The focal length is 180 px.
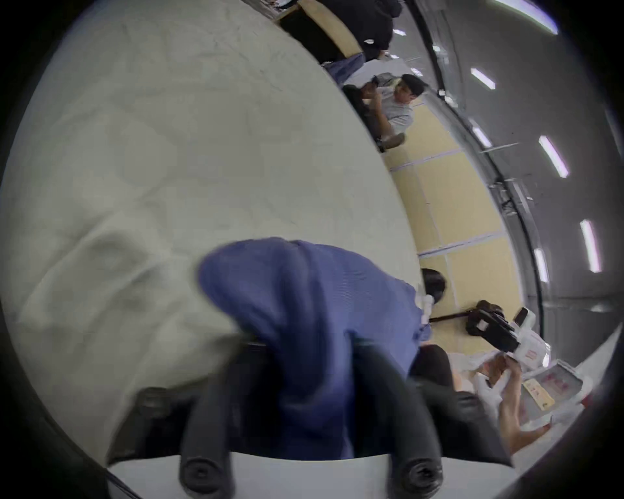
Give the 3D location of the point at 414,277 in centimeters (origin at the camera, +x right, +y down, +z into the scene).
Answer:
(46.3, 12.4, 74.9)

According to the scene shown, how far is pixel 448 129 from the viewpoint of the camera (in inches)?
58.46

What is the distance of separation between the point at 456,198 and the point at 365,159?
1.546 meters

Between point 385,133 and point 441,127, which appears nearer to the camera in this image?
point 385,133

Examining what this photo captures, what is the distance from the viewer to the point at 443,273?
1.342 meters

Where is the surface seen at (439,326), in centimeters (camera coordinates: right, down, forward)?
(112.5, 67.7, 129.5)

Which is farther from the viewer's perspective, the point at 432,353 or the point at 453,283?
the point at 453,283

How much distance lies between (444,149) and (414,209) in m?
0.852

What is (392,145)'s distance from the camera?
1.522 metres

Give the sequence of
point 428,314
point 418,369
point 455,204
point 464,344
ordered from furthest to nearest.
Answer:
1. point 455,204
2. point 464,344
3. point 428,314
4. point 418,369

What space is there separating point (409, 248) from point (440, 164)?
4.806 feet

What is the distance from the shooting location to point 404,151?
176.5cm

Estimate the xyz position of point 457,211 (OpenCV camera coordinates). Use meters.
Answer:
(1.355, -0.359, 1.354)

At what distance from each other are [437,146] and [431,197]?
27.21 inches

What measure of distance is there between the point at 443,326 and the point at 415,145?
76.38 inches

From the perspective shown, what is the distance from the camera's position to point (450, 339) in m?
1.210

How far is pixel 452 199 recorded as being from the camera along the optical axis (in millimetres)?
1402

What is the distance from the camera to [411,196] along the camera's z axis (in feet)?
5.402

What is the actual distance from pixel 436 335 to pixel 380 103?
1.935m

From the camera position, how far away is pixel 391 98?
1050mm

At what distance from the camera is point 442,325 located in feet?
4.216

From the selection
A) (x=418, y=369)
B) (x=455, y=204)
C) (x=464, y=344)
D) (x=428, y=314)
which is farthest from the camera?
(x=455, y=204)

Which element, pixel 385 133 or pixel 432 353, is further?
pixel 385 133
